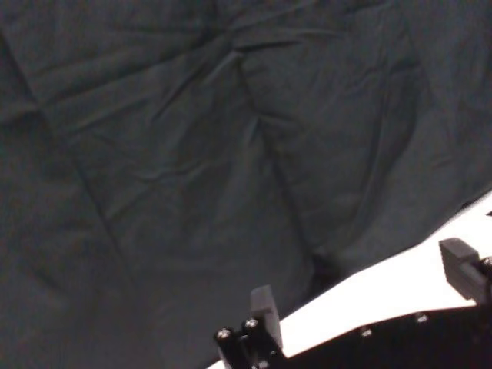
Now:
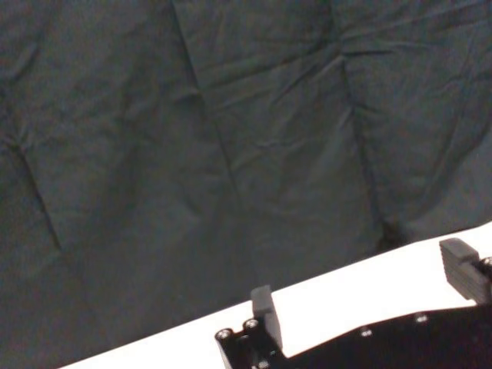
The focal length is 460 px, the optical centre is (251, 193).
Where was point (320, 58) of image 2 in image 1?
[209, 53]
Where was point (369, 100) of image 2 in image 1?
[277, 105]
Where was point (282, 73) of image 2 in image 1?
[162, 75]
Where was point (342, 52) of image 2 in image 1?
[235, 47]
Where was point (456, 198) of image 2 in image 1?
[392, 213]
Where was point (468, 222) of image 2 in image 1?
[409, 240]
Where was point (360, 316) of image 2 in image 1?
out of view
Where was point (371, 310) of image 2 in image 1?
out of view
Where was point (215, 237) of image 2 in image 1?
[94, 323]
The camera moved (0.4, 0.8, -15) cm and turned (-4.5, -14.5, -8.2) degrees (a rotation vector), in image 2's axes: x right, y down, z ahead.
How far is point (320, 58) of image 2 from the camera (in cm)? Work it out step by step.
Match in image 1: (209, 53)
Lens distortion: small
With the camera's turn undone = (209, 53) rotated by (4.5, 14.5, 8.2) degrees = (350, 14)
Disparity in y = 14 - 58 = -44 px
Pixels from centre = 14 - 193 = -179 px
Depth = (focal length * move down - pixels from centre * move ahead) / disparity = (460 * 0.8 - (-179) * (-15)) / (-44) = (368 - 2685) / (-44) = -2317 / (-44) = 52.7 cm
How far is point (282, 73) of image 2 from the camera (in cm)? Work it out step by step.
Match in image 1: (162, 75)
Lens distortion: small
With the camera's turn undone = (162, 75) rotated by (4.5, 14.5, 8.2) degrees = (299, 34)
Disparity in y = 34 - 73 = -39 px
Pixels from centre = 34 - 193 = -159 px
Depth = (focal length * move down - pixels from centre * move ahead) / disparity = (460 * 0.8 - (-159) * (-15)) / (-39) = (368 - 2385) / (-39) = -2017 / (-39) = 51.7 cm
